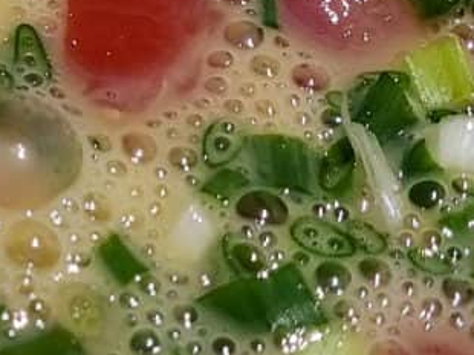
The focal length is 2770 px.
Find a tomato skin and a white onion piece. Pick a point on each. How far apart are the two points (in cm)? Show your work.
Tomato skin: pixel (132, 19), depth ≈ 41.6 cm
White onion piece: pixel (378, 173), depth ≈ 40.0 cm
Offset across the image ≈ 4.1 cm
Depth offset = 41.6 - 40.0 = 1.6 cm
Distance = √(offset across the image² + depth offset²) = √(4.1² + 1.6²) = 4.4 cm
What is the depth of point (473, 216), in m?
0.398
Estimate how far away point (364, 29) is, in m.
0.420
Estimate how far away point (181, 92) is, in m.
0.408
